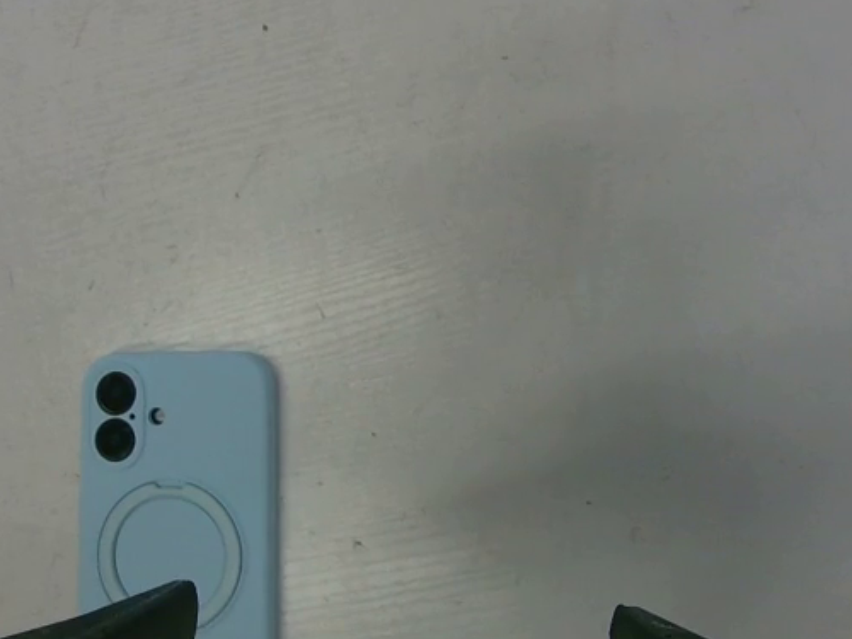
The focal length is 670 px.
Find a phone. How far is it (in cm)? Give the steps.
Location: (181, 425)
Edges: (80, 526), (276, 526)
Size in pixels = 276 − 80 = 196 px
Actual size ≈ 7.5 cm
Depth = focal length × actual size / size in pixels = 670 × 7.5 / 196 = 25.6 cm
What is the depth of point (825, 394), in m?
0.234
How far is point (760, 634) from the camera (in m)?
0.250
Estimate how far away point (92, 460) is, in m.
0.252
